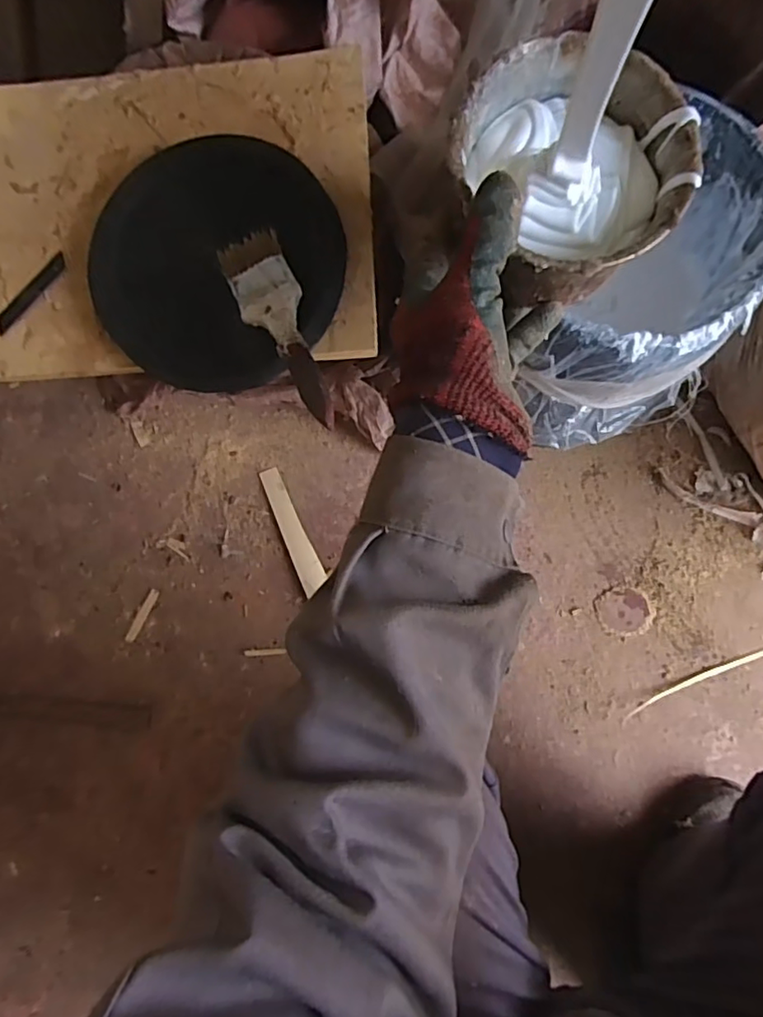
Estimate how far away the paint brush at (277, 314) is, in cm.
44.8
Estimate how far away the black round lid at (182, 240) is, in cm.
47.8
